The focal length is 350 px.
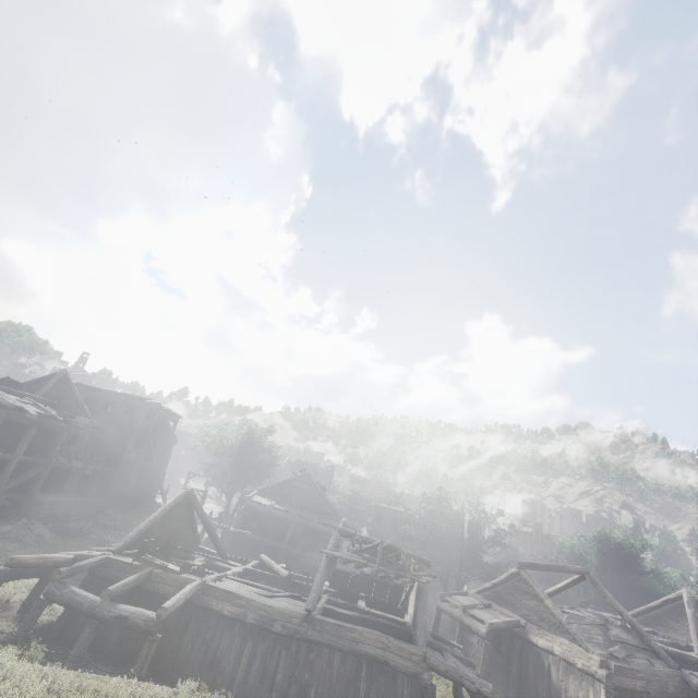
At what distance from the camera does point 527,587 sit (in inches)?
777

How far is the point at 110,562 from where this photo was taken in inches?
587

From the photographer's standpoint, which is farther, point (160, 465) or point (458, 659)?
point (160, 465)

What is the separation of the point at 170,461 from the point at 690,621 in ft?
266

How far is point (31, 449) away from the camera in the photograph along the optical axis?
2383cm

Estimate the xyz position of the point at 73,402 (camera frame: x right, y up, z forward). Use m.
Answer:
(-22.75, -4.46, 28.83)

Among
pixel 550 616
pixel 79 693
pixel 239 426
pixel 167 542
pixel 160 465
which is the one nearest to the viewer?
pixel 79 693

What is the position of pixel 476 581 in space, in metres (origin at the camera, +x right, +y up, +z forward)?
(14.56, -26.69, 40.00)

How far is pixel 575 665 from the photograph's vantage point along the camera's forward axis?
1622cm

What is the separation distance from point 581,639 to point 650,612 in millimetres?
15052

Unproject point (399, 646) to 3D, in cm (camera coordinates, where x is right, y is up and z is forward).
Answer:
(190, -1114, 1308)

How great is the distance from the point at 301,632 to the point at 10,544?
57.5 feet

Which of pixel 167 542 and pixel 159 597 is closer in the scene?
pixel 159 597

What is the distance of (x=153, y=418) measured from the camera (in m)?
35.2

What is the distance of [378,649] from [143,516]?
29.3m

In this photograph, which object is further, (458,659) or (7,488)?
(7,488)

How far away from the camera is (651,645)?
1758cm

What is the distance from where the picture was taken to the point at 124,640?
13.6 metres

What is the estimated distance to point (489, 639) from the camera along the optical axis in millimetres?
18656

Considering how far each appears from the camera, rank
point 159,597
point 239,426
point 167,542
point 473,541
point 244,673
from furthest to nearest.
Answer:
point 239,426 > point 473,541 > point 167,542 > point 159,597 > point 244,673

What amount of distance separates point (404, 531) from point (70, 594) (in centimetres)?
2879

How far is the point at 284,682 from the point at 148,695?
7.73m

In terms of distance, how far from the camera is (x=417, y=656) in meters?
12.9
